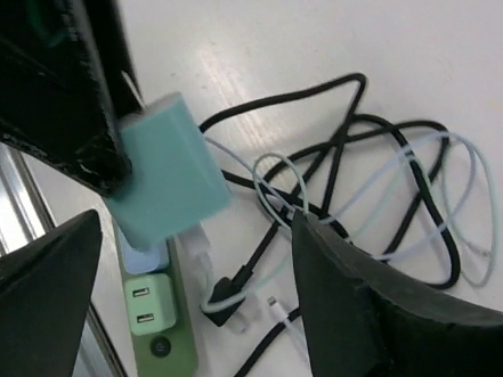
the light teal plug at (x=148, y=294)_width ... 1.4 inches
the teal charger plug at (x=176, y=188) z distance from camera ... 6.0 inches
